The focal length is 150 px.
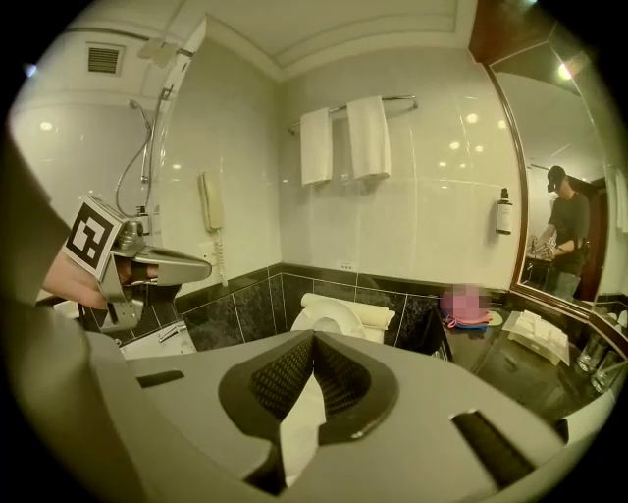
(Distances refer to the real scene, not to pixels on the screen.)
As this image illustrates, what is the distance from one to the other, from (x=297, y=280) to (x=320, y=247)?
0.25 metres

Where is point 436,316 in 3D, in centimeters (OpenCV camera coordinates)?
(47.7, 23.9, 46.6)

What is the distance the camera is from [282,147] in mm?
722

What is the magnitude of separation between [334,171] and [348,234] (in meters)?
0.30

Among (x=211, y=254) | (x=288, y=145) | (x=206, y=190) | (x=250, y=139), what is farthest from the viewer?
(x=288, y=145)

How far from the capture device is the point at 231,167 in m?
0.53

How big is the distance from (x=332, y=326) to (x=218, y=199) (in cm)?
63.6

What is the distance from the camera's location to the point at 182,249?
40.9cm

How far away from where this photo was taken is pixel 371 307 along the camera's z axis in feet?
2.01

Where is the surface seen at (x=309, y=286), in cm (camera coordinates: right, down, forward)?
(-3.3, 16.7, 81.2)

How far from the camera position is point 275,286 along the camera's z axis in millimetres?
861

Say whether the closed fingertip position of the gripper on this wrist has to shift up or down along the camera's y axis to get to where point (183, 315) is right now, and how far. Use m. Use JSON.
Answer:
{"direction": "down", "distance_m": 0.165}

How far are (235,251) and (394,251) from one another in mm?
684

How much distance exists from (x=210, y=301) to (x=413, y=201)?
2.940 ft

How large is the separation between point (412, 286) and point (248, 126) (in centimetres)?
105.2

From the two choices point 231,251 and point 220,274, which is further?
point 231,251

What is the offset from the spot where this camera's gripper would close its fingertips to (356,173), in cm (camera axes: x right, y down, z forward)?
(16.1, -36.3, 39.4)

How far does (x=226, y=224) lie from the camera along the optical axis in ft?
1.82

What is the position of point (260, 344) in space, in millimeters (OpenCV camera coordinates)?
(-34, 54, 80)

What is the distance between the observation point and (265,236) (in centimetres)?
75.7

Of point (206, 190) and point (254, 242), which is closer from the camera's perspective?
point (206, 190)

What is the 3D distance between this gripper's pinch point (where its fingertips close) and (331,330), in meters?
0.51

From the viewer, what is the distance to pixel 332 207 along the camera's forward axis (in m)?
0.66

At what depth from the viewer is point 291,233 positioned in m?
0.80

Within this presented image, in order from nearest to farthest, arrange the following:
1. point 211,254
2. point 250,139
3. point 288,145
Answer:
point 211,254 < point 250,139 < point 288,145

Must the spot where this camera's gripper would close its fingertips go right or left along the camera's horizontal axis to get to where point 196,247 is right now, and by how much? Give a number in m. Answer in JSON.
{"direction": "left", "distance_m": 0.427}

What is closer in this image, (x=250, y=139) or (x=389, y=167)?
(x=389, y=167)
